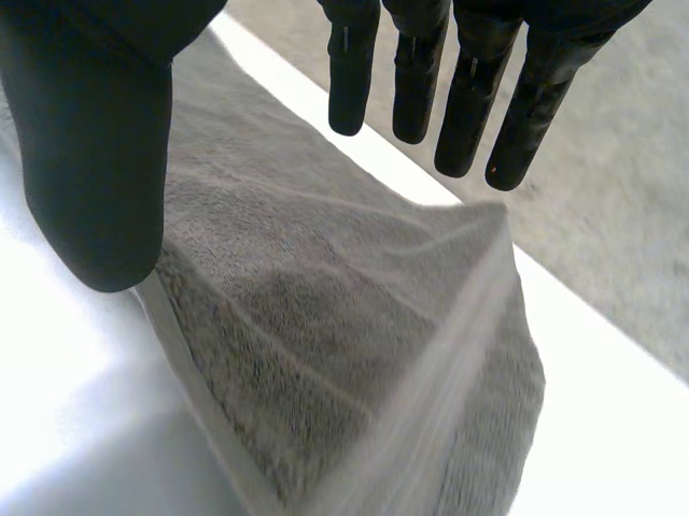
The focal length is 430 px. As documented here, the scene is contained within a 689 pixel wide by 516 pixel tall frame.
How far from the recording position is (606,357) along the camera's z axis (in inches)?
19.73

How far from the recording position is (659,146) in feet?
1.677

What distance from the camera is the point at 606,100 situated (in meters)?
0.529

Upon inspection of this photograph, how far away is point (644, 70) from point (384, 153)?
0.336 m

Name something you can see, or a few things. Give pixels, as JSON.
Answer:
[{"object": "towel", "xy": [323, 333]}]

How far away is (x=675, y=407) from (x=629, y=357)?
0.068 m

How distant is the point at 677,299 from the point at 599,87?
0.286 m

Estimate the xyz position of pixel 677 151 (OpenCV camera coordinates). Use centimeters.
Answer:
(40.4, -12.4, 50.3)

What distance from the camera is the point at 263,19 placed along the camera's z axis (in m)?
0.774

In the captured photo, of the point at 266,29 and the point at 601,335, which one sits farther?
the point at 266,29

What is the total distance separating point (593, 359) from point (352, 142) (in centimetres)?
41.6

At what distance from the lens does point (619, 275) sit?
0.559m

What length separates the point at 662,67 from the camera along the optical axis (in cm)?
49.4

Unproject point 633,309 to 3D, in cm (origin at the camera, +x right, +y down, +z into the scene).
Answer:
(38.9, 7.3, 55.9)

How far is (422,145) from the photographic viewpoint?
0.665m

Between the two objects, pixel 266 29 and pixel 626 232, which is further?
pixel 266 29

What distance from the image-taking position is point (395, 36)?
650 millimetres
